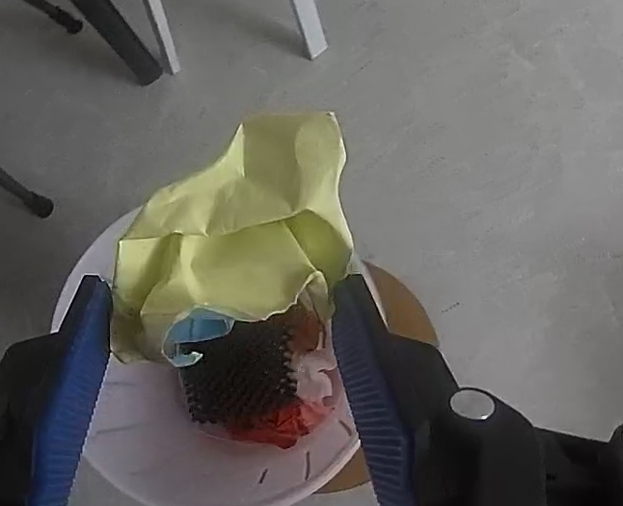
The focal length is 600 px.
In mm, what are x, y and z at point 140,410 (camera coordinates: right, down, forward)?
(-153, 150, 526)

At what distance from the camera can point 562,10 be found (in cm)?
105.9

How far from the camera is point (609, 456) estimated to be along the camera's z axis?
77 mm

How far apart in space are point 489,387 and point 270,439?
17.52 inches

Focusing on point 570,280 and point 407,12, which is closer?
point 570,280

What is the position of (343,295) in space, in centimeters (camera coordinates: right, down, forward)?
(0.6, 0.8, 11.4)

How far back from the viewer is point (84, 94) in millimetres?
1096

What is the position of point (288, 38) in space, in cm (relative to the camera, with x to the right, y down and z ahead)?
(-3.8, -40.9, 108.8)

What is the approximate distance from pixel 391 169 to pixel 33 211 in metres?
0.658

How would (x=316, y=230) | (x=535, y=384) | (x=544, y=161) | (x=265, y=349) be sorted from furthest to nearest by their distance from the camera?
(x=544, y=161) > (x=535, y=384) > (x=265, y=349) > (x=316, y=230)

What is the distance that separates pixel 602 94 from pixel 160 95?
2.794 ft

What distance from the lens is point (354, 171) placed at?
101.2cm

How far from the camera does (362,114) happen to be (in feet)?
3.404

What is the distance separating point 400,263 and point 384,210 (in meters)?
0.094

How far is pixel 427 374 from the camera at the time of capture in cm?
9.7

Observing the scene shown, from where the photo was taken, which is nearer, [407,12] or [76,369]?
[76,369]

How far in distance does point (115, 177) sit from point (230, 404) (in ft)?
2.003

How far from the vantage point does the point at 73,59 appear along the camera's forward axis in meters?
1.120

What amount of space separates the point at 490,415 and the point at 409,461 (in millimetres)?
14

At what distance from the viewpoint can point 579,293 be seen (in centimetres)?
92.8

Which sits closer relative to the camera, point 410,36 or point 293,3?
point 293,3

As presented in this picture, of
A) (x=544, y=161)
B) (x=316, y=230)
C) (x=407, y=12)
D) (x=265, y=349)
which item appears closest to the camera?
(x=316, y=230)

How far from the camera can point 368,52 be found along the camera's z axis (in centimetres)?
106.8
